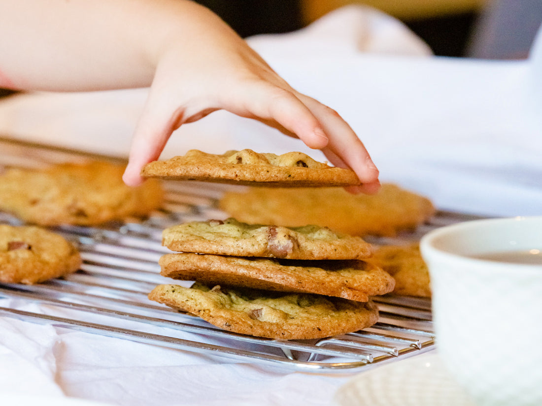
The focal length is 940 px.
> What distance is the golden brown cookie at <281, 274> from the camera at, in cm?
approximately 32.8 cm
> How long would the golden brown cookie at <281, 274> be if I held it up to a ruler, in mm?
approximately 83 mm
